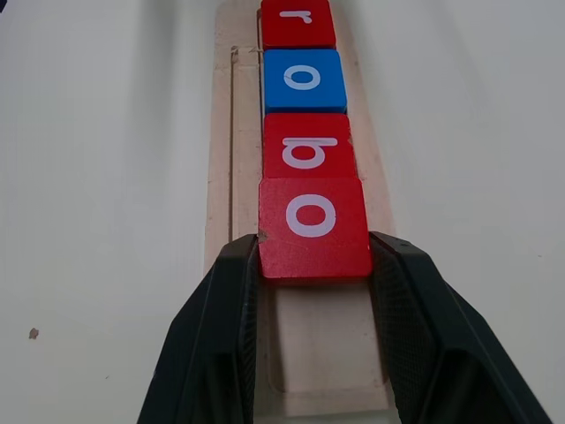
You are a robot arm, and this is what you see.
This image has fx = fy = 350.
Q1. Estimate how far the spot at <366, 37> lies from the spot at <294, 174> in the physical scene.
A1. Approx. 104 mm

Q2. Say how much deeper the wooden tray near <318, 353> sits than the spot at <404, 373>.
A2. Approx. 21 mm

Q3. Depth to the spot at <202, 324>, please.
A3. Approx. 64 mm

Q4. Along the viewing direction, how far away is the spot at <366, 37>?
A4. Approx. 169 mm

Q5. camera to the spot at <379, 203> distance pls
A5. Approx. 129 mm

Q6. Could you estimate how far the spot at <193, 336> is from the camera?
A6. Approx. 63 mm

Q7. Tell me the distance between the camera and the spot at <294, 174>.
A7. Approx. 107 mm

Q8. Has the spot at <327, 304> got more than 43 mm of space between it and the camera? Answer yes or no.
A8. Yes

